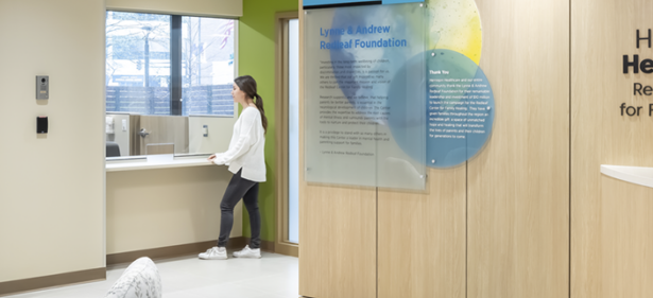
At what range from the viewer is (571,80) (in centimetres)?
507

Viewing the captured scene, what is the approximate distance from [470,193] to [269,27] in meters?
3.58

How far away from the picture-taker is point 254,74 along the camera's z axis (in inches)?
338

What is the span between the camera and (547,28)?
16.8 ft

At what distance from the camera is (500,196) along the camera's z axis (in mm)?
5325

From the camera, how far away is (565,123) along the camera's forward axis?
5100 mm

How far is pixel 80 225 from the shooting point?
6911 millimetres

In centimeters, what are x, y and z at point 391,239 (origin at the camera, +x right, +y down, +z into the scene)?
(40, 56, 575)

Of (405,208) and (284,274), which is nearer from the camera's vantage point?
(405,208)

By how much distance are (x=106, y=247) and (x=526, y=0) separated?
4.23m

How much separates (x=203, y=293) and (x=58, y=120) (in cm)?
168

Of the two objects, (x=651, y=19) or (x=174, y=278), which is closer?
(x=651, y=19)

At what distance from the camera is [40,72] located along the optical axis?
21.5ft

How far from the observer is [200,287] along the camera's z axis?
6917 millimetres

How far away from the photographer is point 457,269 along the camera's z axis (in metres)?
5.51

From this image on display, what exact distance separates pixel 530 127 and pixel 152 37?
431 centimetres

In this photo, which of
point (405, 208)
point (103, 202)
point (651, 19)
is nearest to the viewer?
point (651, 19)

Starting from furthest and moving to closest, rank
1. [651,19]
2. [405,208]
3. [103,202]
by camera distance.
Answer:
1. [103,202]
2. [405,208]
3. [651,19]

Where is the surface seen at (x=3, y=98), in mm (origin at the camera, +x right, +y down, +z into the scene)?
(-2279, -363, 6328)

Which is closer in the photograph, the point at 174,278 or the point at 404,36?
the point at 404,36

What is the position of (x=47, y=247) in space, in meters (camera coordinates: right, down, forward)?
(-2.09, 0.74, 6.70)

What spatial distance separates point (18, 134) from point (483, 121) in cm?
328

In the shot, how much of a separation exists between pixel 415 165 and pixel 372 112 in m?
0.44
